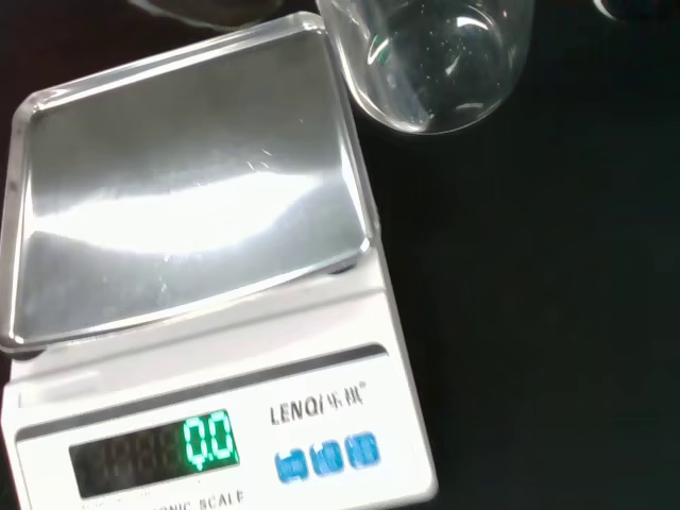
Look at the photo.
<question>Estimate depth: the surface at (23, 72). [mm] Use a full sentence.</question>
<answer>The surface at (23, 72) appears at a camera distance of 426 mm.</answer>
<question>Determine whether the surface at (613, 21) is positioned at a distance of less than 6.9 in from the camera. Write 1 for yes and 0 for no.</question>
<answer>0</answer>
